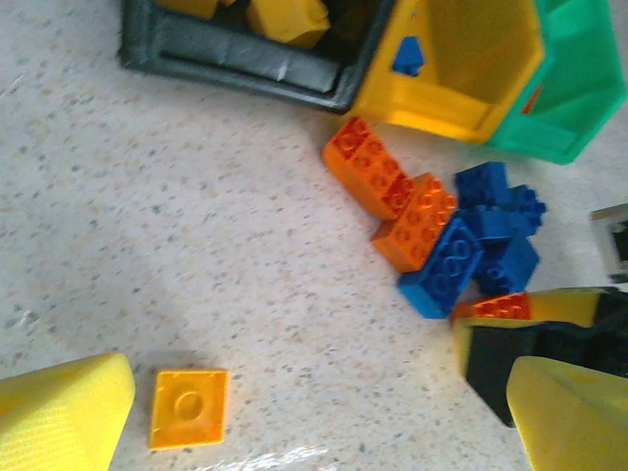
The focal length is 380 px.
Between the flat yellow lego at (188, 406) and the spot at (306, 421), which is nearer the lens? the flat yellow lego at (188, 406)
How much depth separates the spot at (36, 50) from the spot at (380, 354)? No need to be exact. 7 cm
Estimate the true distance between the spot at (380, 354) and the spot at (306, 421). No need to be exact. 6 cm
